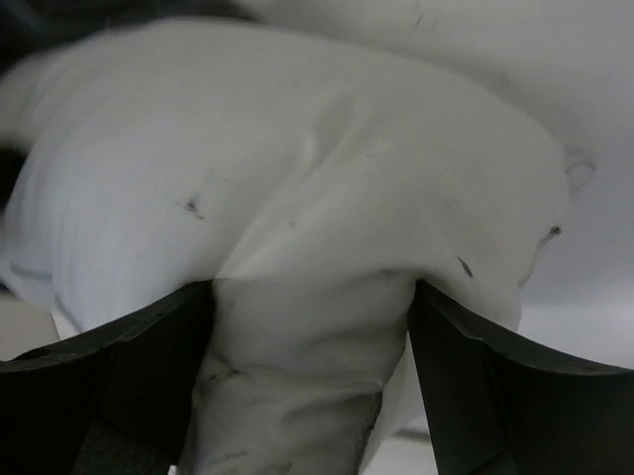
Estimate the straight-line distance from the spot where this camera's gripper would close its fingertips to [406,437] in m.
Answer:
0.347

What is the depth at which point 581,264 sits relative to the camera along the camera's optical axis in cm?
30.2

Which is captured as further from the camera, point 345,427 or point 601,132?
point 601,132

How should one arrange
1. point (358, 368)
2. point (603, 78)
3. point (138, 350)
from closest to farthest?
point (138, 350), point (358, 368), point (603, 78)

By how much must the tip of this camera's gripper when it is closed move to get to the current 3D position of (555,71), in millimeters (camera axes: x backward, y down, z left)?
(-135, -140, -176)

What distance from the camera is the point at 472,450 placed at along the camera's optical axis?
8.3 centimetres

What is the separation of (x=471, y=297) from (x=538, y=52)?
242 millimetres

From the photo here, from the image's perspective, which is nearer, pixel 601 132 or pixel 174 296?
pixel 174 296

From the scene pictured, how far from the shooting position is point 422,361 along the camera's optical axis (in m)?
0.125

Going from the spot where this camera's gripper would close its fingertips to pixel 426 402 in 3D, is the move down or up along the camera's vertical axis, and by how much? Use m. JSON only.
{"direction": "down", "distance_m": 0.034}

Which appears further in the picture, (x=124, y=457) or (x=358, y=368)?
(x=358, y=368)

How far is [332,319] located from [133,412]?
0.190ft

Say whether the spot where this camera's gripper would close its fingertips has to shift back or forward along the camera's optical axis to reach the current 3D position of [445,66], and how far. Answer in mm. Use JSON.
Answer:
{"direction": "forward", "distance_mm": 170}

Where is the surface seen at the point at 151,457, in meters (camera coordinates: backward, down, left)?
(-0.095, 0.055, 0.043)

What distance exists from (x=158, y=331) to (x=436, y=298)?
0.078m

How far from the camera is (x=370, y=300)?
12.4 cm

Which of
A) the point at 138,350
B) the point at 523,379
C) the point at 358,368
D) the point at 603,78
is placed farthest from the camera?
the point at 603,78

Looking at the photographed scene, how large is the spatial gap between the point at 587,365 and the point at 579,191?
0.273m

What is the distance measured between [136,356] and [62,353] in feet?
0.051

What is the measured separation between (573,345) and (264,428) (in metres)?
0.306

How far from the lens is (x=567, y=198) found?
0.961ft

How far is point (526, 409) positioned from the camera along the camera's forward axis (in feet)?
0.198

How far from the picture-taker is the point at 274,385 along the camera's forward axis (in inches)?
4.58

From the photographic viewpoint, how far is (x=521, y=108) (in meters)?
0.300

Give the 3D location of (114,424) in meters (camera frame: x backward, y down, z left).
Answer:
(-0.079, 0.039, 0.043)

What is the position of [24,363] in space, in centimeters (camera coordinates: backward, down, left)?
(-6.5, 2.2, 5.1)

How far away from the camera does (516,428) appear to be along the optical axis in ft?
0.210
